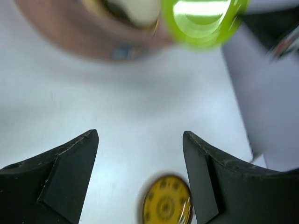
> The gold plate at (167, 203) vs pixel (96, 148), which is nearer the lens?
Pixel (96, 148).
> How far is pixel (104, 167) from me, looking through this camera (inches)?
Approx. 14.0 inches.
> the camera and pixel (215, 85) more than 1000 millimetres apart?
No.
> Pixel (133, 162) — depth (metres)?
Approx. 0.394 metres.
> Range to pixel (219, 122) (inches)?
Approx. 23.7 inches.
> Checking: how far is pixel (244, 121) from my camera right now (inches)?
Approx. 28.7 inches.
